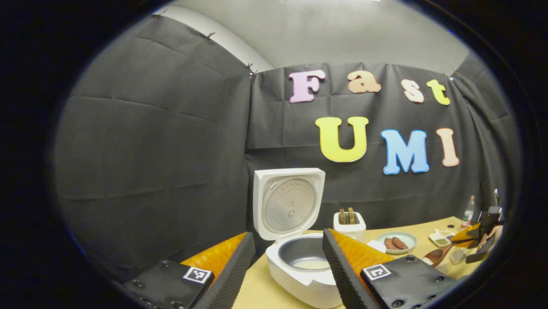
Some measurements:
**As seen in the photo, which lies farther from the camera: point x=353, y=123 or point x=233, y=118?**
Point x=233, y=118 is further away.

**Along the viewing direction, how far away is point x=367, y=122?**
About 880 millimeters from the camera.

**whats closer to the camera point x=314, y=258 or point x=231, y=104**
It looks like point x=314, y=258 is nearer.

**Looking at this photo, what's the depth of point x=367, y=86?**
I'd say 908 millimeters.

**Give me the depth of point x=278, y=95.**
I'd estimate 1187 millimeters.

